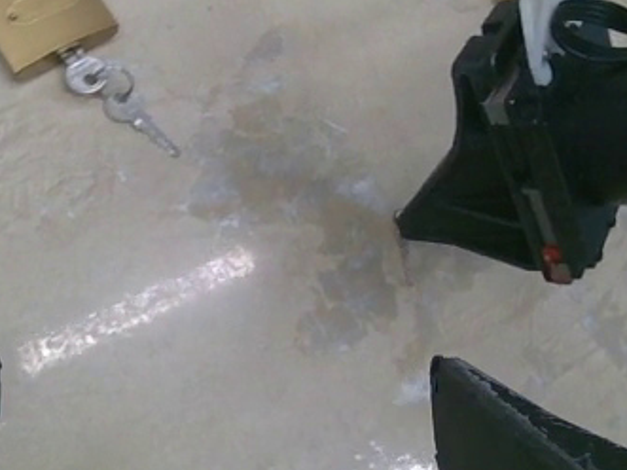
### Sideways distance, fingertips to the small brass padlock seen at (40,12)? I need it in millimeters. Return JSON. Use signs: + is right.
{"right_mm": -90}

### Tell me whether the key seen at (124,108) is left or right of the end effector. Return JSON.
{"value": "left"}

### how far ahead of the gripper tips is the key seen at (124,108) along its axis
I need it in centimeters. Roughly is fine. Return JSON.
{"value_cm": 21}

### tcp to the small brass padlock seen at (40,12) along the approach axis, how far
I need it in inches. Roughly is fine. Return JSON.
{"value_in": 9}

